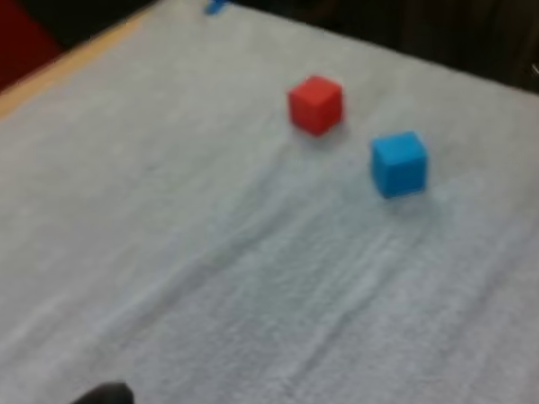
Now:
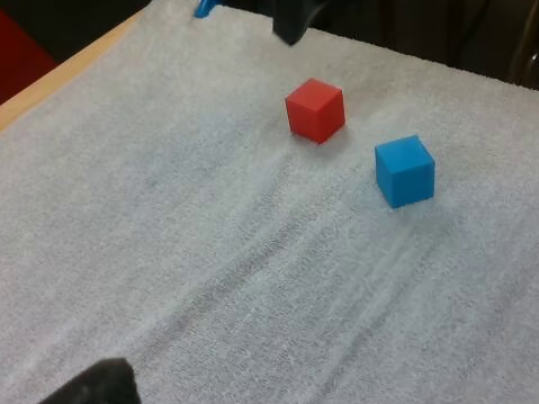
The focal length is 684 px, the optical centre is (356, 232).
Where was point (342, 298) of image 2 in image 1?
[330, 281]
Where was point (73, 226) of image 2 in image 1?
[72, 205]
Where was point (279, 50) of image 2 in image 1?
[285, 47]
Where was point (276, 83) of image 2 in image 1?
[278, 80]
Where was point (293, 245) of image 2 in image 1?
[284, 230]
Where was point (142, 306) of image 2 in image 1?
[134, 281]
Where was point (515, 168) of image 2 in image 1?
[506, 166]
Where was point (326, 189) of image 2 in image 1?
[321, 179]
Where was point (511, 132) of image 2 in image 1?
[504, 132]
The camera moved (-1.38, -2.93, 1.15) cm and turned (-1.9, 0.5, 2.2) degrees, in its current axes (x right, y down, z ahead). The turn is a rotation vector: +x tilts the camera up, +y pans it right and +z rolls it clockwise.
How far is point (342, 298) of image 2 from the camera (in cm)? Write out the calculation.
Match in image 1: (330, 281)
Lens distortion: small
Without the rotation = (330, 281) rotated by (1.9, -0.5, -2.2) degrees = (326, 259)
Shift in y = 259 - 298 = -39 px
Pixels from centre = 259 - 232 = 27 px
Depth = (focal length × move down - pixels from centre × move ahead) / shift = (684 × (-2.93) - 27 × 1.15) / (-39) = (-2004.12 - 31.05) / (-39) = -2035.17 / (-39) = 52.2 cm
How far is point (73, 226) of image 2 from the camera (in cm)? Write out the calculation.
Match in image 1: (72, 205)
Lens distortion: small
Without the rotation = (72, 205) rotated by (1.9, -0.5, -2.2) degrees = (63, 193)
Shift in y = 193 - 226 = -33 px
Pixels from centre = 193 - 232 = -39 px
Depth = (focal length × move down - pixels from centre × move ahead) / shift = (684 × (-2.93) - (-39) × 1.15) / (-33) = (-2004.12 - (-44.85)) / (-33) = -1959.27 / (-33) = 59.4 cm
